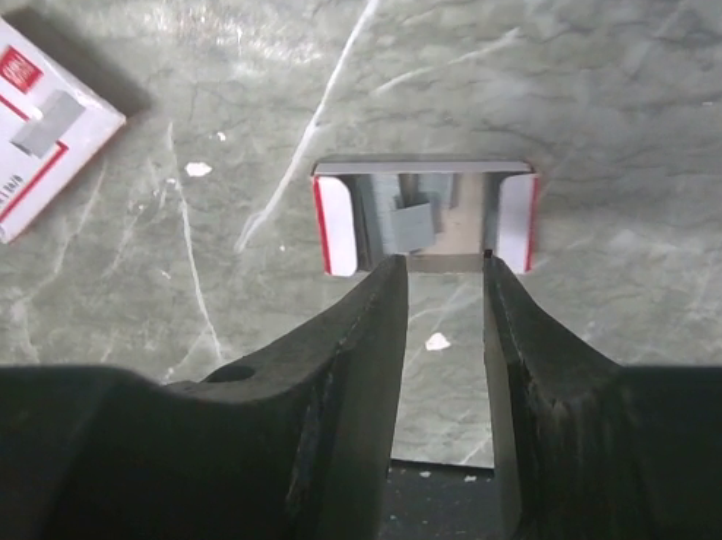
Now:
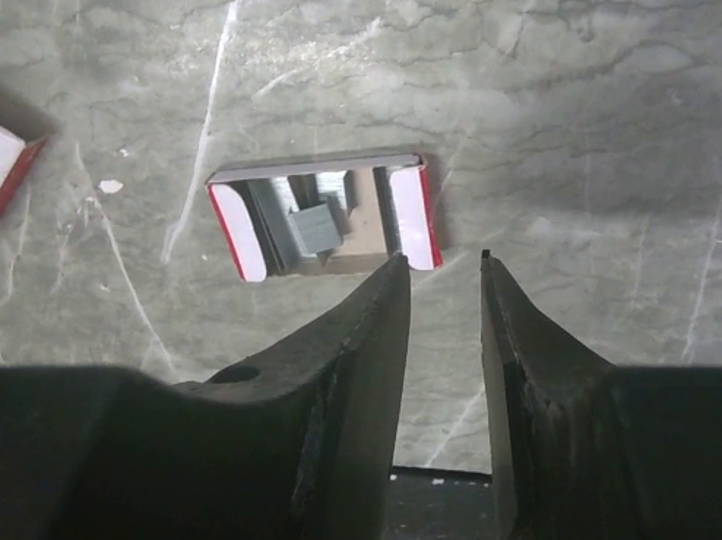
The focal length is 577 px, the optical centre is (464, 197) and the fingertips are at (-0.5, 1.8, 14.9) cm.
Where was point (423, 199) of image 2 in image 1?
[530, 205]
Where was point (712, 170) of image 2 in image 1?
out of view
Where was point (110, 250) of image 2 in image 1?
[181, 234]
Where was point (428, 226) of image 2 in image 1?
[529, 232]
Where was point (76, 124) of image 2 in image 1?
[175, 103]
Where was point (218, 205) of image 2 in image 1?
[321, 197]
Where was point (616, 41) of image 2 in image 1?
out of view
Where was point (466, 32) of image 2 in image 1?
[597, 51]
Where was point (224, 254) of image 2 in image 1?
[305, 246]
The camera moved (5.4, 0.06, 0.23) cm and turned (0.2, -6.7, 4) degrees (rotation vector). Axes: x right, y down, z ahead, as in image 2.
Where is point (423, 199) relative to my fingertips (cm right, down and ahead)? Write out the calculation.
In image 1: (530, 205)
Lens distortion: small
Without the rotation = (530, 205) rotated by (-0.2, 6.7, -4) degrees = (600, 200)
Disparity in x = 600 - 423 = 177 px
Pixels from centre = 600 - 464 = 136 px
Depth = (focal length * move right - pixels from centre * move ahead) / disparity = (577 * 5.4 - 136 * 0.23) / 177 = (3115.8 - 31.28) / 177 = 3084.52 / 177 = 17.4 cm
Right of the camera = (x - centre x) * depth / focal length = (423 - 464) * 17.4 / 577 = -1.2 cm
Down from the camera = (y - centre y) * depth / focal length = (199 - 197) * 17.4 / 577 = 0.1 cm
Offset = (right, down, depth) - fingertips = (-1.2, 0.1, 17.4) - (-0.5, 1.8, 14.9) = (-0.7, -1.7, 2.5) cm
Between the fingers? no
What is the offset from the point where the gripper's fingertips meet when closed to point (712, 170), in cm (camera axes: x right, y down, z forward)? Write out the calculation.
In image 1: out of view, so can't triangulate
Depth by eye ≈ 17.5 cm
Right of the camera = (x - centre x) * depth / focal length = (712 - 464) * 17.5 / 577 = 7.5 cm
Down from the camera = (y - centre y) * depth / focal length = (170 - 197) * 17.5 / 577 = -0.8 cm
Offset = (right, down, depth) - fingertips = (7.5, -0.8, 17.5) - (-0.5, 1.8, 14.9) = (8.0, -2.6, 2.6) cm
Between the fingers? no
